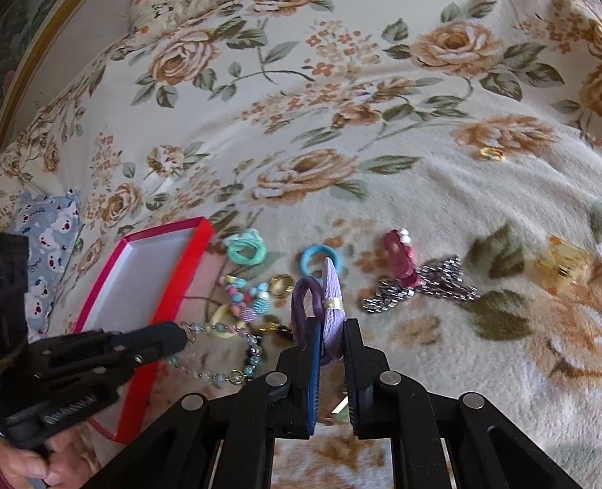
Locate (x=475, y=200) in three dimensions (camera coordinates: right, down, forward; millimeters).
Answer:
(152, -41, 205)

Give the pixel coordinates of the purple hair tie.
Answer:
[319, 301]

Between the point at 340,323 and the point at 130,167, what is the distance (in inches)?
27.03

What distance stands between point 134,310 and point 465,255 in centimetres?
37.8

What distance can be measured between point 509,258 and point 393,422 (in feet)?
0.536

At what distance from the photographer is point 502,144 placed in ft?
0.791

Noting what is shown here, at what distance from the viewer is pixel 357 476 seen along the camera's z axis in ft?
0.345

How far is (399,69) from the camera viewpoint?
421mm

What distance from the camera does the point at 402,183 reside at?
0.851ft

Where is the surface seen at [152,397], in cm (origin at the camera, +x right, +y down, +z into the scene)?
(-14.8, 14.4, 20.7)

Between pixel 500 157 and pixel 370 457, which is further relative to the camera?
pixel 500 157

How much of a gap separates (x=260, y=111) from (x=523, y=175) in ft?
1.607

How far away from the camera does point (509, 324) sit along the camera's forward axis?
12.8 centimetres

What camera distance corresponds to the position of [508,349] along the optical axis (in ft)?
0.386

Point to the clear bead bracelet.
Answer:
(216, 352)

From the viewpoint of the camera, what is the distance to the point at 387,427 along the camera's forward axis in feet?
0.207

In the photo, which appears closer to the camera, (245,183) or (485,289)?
(485,289)

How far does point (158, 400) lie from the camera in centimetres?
20.0

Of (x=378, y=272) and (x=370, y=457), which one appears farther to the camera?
(x=378, y=272)
